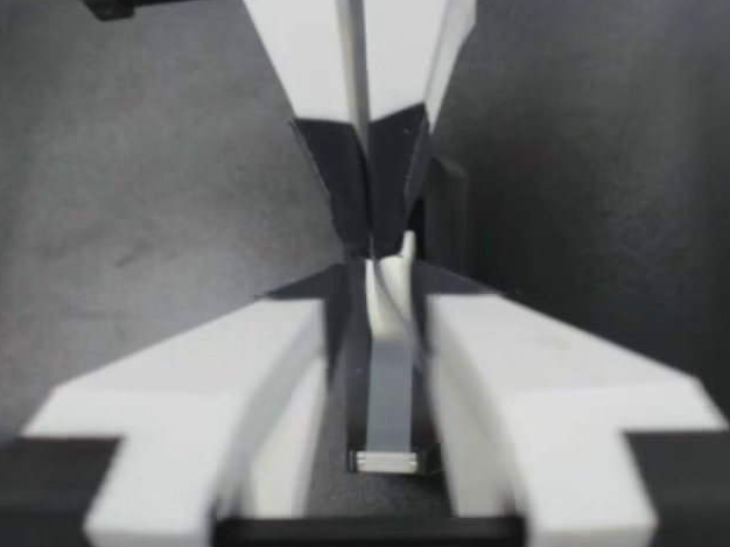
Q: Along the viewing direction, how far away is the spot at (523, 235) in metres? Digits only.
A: 0.396
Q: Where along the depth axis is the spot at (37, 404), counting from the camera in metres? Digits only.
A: 0.423
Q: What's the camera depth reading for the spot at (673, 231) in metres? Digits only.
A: 0.380
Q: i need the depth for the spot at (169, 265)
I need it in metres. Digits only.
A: 0.434
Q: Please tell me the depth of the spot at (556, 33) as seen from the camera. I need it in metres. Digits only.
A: 0.427
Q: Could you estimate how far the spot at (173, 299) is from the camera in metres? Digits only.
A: 0.427
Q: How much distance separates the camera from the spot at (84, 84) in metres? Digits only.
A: 0.487
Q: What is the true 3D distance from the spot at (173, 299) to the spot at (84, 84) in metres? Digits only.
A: 0.168
